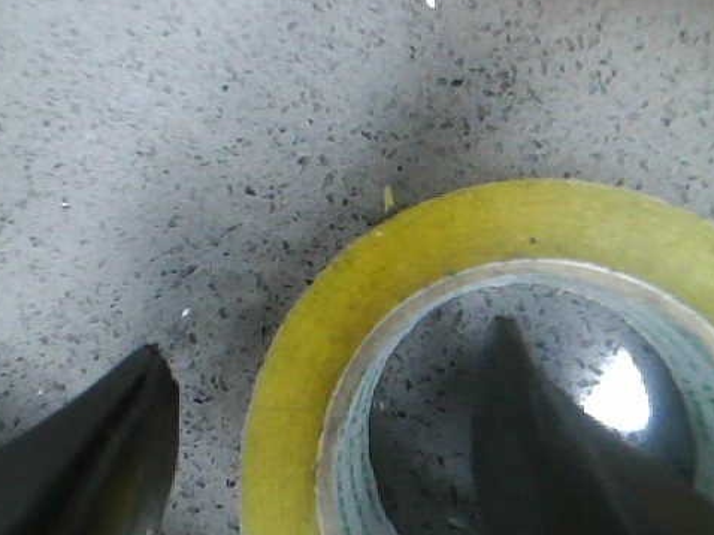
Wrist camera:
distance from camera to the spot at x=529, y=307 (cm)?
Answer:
18.1 centimetres.
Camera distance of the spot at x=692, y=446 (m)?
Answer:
0.172 metres.
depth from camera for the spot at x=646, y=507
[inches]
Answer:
3.0 inches.
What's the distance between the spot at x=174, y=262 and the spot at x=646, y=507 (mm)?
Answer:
145 millimetres.
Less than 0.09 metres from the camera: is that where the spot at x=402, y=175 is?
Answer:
Nope.
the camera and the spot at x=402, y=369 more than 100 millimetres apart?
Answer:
Yep.
